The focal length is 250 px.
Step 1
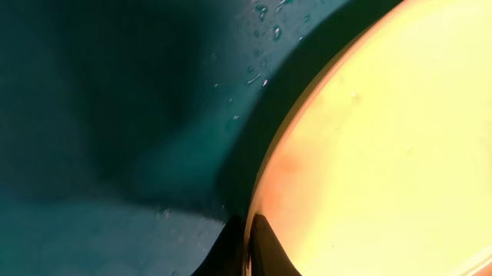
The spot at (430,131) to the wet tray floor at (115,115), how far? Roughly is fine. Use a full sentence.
The Euclidean distance from the spot at (430,131) to the wet tray floor at (115,115) measures 116mm.
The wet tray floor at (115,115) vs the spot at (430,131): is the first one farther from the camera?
Nope.
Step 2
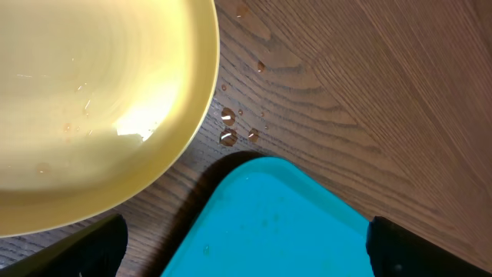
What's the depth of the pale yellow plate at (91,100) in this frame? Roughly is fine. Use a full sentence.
From where the picture was taken, the pale yellow plate at (91,100) is about 143mm away.
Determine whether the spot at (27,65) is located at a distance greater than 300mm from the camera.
Nope.
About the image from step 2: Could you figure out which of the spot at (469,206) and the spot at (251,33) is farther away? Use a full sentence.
Of the spot at (469,206) and the spot at (251,33), the more remote from the camera is the spot at (469,206).
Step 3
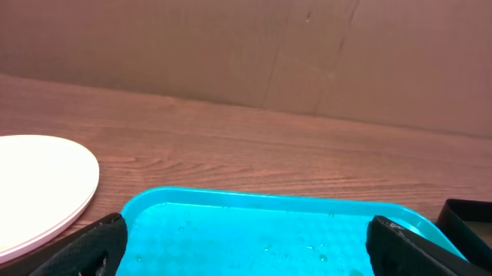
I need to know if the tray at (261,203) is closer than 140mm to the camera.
Nope.
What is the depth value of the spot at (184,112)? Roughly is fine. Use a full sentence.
From the lens, the spot at (184,112) is about 536mm away.
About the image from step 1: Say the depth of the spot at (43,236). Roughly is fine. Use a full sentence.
Relative to the camera, the spot at (43,236) sits at a depth of 87mm.
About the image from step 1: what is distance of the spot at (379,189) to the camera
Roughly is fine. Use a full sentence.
The z-distance from the camera to the spot at (379,189) is 105mm.
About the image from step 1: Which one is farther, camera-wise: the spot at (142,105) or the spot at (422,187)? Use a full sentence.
Of the spot at (142,105) and the spot at (422,187), the more remote from the camera is the spot at (422,187).
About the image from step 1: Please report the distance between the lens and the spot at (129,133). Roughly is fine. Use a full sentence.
From the lens, the spot at (129,133) is about 79mm away.
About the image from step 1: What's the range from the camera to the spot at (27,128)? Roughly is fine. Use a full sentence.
The camera is separated from the spot at (27,128) by 72mm.
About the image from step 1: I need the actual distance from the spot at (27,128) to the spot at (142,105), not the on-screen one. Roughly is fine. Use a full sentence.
Taking depth into account, the spot at (27,128) and the spot at (142,105) are 33mm apart.
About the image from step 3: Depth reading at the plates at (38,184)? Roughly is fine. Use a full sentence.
The plates at (38,184) sit 296mm from the camera.
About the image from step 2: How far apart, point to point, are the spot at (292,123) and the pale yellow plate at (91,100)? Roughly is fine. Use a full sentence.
Measured in 3D, the distance from the spot at (292,123) to the pale yellow plate at (91,100) is 149mm.
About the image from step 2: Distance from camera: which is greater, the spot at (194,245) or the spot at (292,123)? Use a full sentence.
Of the spot at (194,245) and the spot at (292,123), the one farther from the camera is the spot at (292,123).
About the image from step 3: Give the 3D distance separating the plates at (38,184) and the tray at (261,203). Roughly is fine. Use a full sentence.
The distance of the plates at (38,184) from the tray at (261,203) is about 273mm.
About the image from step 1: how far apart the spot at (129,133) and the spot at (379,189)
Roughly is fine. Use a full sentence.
The spot at (129,133) and the spot at (379,189) sit about 100mm from each other.
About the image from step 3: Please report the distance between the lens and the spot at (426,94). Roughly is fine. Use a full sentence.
The picture puts the spot at (426,94) at a depth of 666mm.
